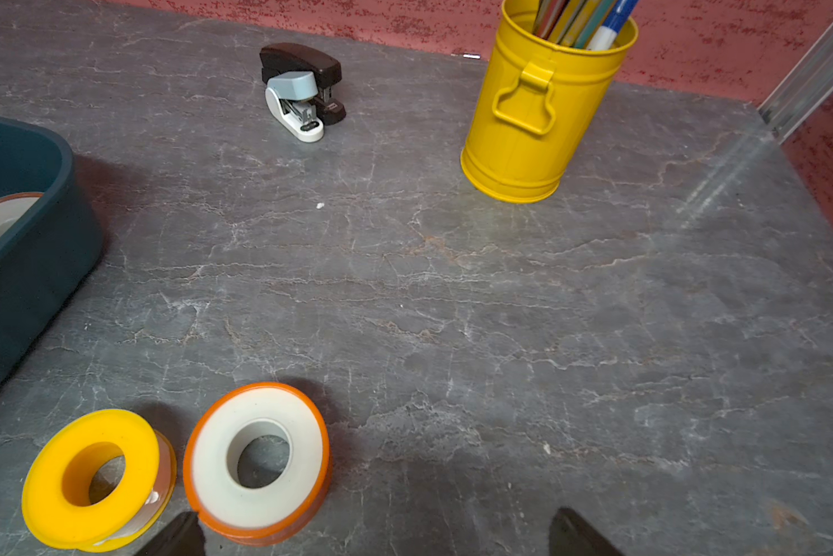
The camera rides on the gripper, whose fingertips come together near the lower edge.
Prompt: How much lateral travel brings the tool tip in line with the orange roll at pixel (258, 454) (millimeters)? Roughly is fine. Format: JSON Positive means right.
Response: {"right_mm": -64}

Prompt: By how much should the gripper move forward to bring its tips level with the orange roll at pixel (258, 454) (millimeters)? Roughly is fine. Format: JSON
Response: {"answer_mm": 94}

